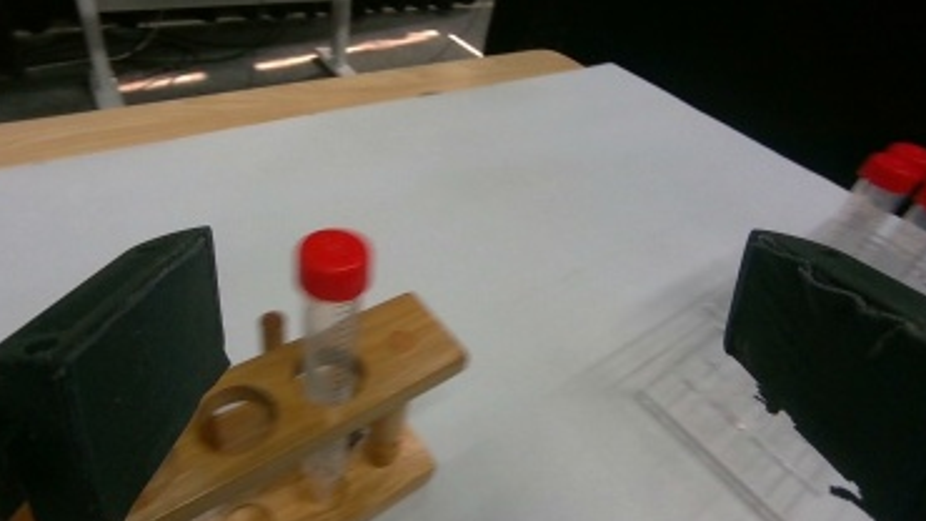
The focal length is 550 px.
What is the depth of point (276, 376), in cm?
16.7
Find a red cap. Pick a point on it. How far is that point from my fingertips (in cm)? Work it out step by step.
Where the fingertips would meet: at (469, 267), depth ≈ 11.4 cm
Red cap: at (331, 249), depth ≈ 14.7 cm
Ahead = object depth − fingertip depth = 14.7 − 11.4 = 3.3 cm
Right of the fingertips ≈ -3.4 cm
Down from the fingertips ≈ -0.3 cm
Straight-line distance = √(ahead² + right² + down²) = √(3.3² + (-3.4)² + (-0.3)²) = 4.7 cm
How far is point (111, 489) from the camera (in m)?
0.060
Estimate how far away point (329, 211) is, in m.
0.368
